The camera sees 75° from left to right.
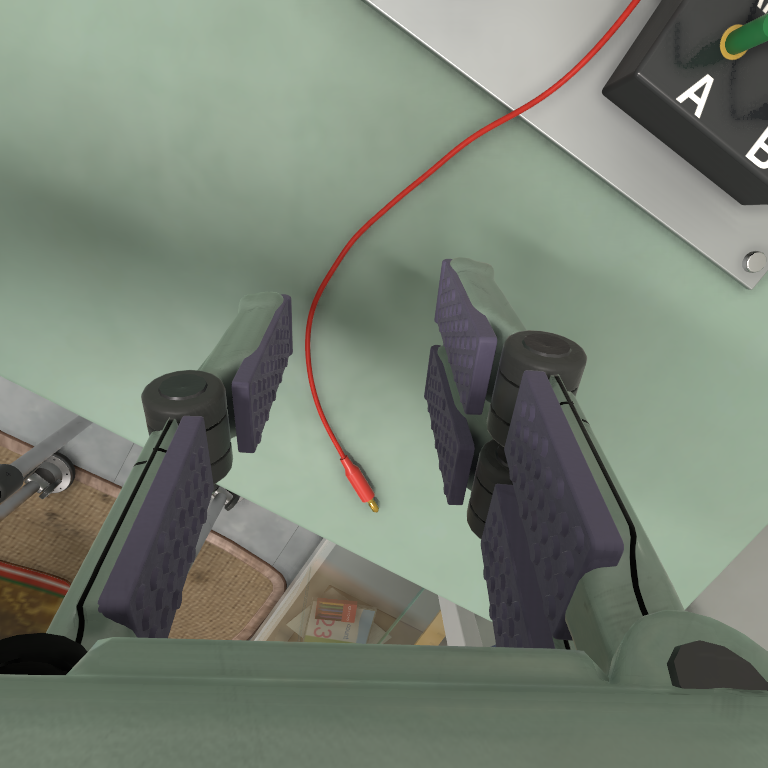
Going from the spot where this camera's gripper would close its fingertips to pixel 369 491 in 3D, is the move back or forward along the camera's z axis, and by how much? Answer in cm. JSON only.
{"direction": "forward", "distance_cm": 13.7}

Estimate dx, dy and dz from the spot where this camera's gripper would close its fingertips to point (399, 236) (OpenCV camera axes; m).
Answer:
(0.013, -0.062, 0.103)

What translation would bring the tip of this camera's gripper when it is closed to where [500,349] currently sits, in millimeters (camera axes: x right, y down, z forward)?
(30, 0, -28)

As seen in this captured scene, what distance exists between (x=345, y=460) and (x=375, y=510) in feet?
0.111

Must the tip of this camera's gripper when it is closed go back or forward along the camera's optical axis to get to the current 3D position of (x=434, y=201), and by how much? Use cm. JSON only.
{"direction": "forward", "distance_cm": 9.9}

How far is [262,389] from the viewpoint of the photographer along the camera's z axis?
10.9cm

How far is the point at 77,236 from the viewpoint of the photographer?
228mm

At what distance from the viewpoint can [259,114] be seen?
0.707 feet

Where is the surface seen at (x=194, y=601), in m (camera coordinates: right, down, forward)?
(-0.465, 0.533, 1.233)

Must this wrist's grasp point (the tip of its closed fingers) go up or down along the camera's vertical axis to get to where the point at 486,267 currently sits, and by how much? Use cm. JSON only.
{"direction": "up", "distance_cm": 2.3}

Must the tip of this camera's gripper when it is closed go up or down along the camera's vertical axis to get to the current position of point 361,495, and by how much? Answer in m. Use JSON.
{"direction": "down", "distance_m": 0.066}

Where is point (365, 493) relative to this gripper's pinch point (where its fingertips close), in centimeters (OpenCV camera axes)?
(-0.4, 6.5, 13.6)

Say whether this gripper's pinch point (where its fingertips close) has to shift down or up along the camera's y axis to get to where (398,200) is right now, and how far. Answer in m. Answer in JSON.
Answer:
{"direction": "up", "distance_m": 0.076}

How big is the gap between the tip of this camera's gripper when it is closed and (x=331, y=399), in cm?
12.9

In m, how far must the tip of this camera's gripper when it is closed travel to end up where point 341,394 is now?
0.128

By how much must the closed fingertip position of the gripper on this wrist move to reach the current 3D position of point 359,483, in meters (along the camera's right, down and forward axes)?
(-0.007, 0.059, 0.134)

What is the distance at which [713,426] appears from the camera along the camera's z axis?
0.269 m

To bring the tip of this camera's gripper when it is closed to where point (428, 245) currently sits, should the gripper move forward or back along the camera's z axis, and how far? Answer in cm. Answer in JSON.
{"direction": "forward", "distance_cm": 10.5}
